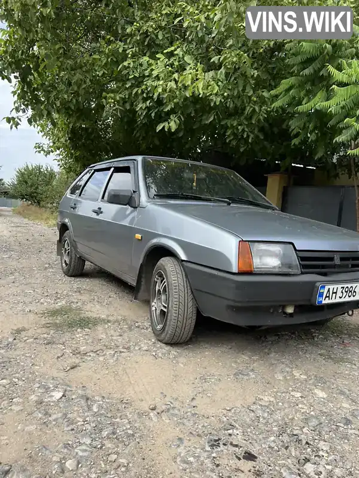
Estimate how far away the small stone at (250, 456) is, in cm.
185.5
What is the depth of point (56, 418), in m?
2.105
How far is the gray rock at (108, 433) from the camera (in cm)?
199.5
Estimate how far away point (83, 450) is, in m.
1.847
